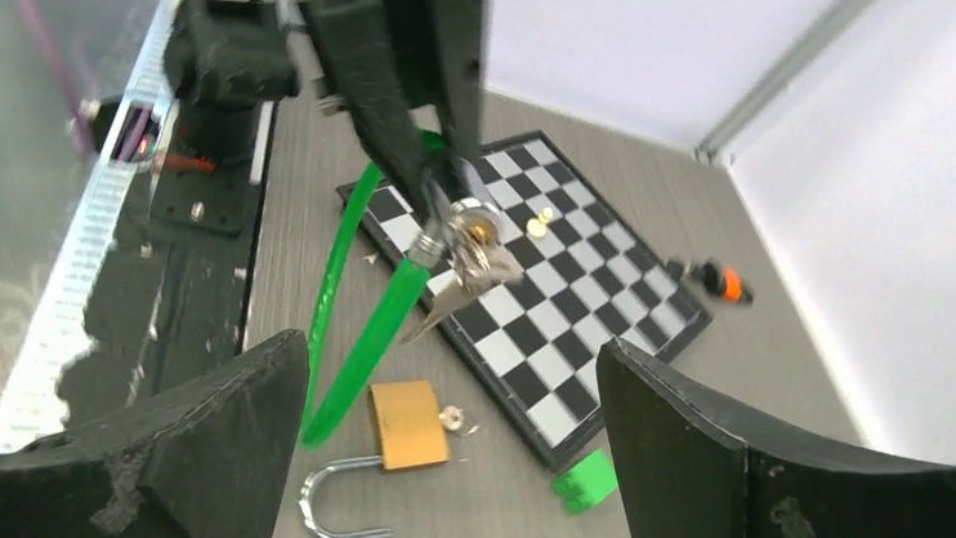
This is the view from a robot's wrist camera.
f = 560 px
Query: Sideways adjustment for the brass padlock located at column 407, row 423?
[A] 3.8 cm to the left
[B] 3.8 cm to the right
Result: A
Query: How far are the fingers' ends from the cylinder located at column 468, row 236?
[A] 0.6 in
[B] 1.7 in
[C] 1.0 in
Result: B
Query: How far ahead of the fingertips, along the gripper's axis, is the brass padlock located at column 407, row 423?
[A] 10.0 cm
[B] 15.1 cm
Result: A
